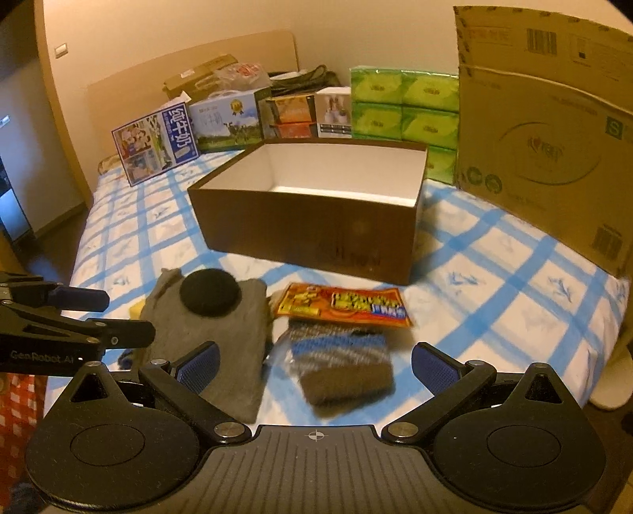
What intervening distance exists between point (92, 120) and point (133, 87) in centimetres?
30.3

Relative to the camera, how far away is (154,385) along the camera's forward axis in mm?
71

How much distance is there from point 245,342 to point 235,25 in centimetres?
196.0

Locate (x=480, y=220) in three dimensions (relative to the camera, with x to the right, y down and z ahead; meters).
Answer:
(0.295, -0.094, 0.466)

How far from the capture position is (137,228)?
1.975 feet

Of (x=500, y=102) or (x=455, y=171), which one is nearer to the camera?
(x=500, y=102)

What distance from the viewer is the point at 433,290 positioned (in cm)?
36.4

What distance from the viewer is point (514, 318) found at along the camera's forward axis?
30.5cm

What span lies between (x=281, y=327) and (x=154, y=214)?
514 mm

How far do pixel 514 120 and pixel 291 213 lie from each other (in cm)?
41.9

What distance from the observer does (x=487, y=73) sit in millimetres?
367

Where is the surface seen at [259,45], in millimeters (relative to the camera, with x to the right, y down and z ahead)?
(-356, -1437, 1441)

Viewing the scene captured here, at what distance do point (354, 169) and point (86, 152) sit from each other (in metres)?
1.68

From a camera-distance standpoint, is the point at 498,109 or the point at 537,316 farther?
the point at 498,109

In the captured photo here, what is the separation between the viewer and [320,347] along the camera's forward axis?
26.8 centimetres

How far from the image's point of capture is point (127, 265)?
0.49m

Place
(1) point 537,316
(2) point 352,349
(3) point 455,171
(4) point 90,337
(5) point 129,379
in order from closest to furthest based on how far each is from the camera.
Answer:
(5) point 129,379
(4) point 90,337
(2) point 352,349
(1) point 537,316
(3) point 455,171

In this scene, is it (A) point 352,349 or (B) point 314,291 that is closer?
(A) point 352,349

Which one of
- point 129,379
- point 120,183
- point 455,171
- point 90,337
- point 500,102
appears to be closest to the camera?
point 129,379

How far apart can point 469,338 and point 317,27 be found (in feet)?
6.04

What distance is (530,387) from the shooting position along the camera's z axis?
64 mm

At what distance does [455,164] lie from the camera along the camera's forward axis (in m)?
0.55

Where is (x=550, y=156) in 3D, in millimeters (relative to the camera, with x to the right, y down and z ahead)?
(388, -192, 346)
